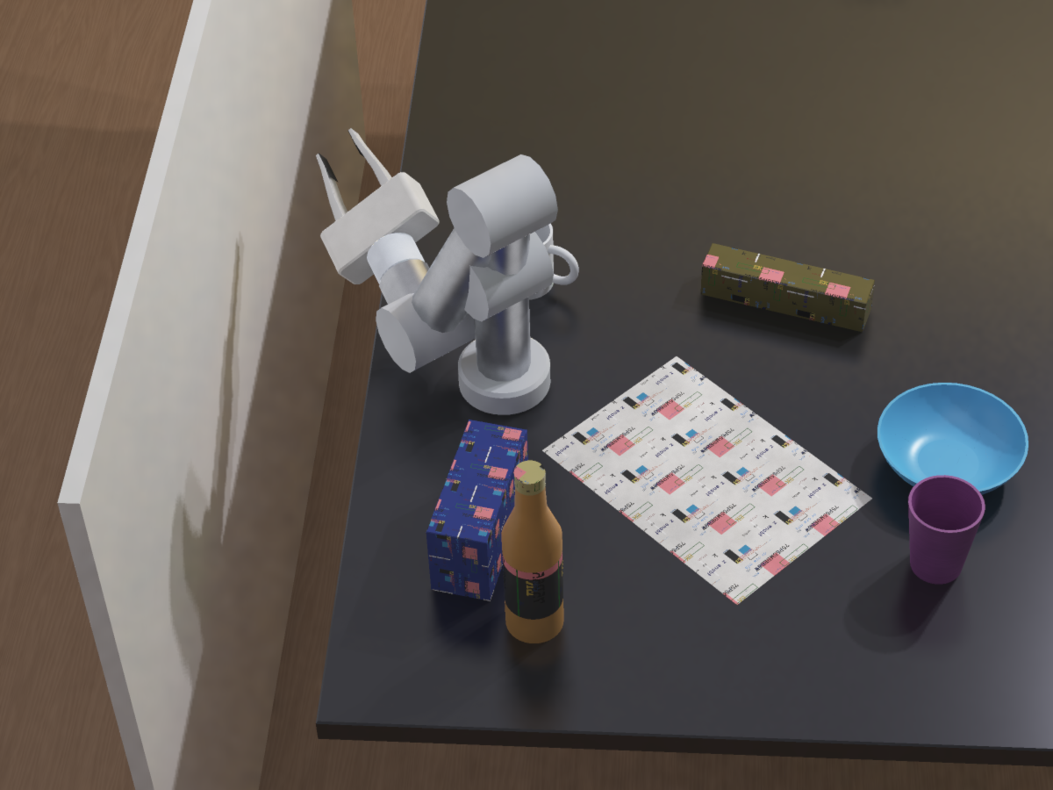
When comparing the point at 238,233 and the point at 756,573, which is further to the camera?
the point at 238,233

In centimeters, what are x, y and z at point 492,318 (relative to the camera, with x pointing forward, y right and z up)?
(241.2, -3.7, 8.3)

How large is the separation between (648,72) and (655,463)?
68.4cm

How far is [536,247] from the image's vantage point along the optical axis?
2.38 meters

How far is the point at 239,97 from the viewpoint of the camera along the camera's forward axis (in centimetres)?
265.4

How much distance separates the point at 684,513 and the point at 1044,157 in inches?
29.32

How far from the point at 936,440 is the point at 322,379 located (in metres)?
1.20

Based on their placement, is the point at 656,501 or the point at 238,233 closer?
the point at 656,501

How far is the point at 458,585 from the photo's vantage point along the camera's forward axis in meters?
2.31

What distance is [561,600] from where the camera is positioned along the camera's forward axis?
225.5 centimetres

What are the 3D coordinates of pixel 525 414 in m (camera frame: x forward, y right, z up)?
(2.495, -0.001, -0.022)

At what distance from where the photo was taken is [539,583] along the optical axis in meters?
2.21

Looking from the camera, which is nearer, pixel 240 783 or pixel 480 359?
pixel 480 359

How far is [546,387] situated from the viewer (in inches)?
98.51

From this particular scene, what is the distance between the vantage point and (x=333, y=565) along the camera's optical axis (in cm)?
317.7

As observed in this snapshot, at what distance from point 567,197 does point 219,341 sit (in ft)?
1.55

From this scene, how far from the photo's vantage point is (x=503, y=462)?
2320mm
